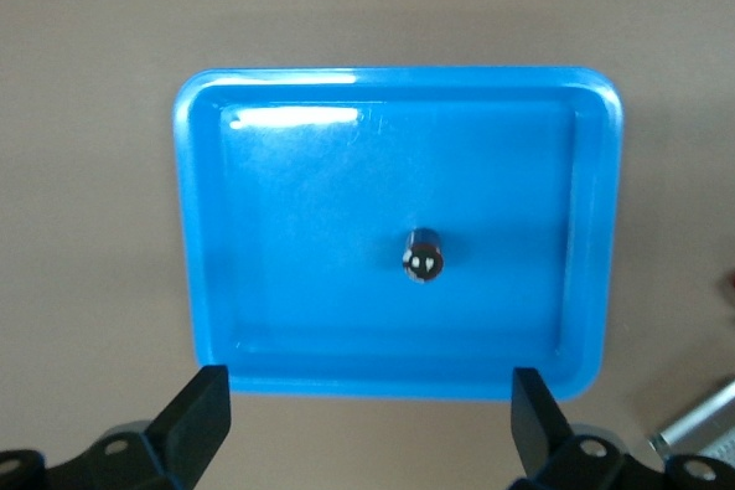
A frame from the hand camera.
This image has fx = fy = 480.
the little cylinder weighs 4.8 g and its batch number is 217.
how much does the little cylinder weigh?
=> it weighs 4.8 g.
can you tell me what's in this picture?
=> a small dark cylinder with white marks on its end sits in a shiny blue tray on a greyish-beige surface, with two black gripper fingers at the bottom.
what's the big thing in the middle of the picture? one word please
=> tray
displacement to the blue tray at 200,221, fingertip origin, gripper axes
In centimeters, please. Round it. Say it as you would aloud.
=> left: fifteen centimetres, then up: four centimetres, then forward: twenty-two centimetres
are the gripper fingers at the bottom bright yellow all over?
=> no, the gripper fingers are black.
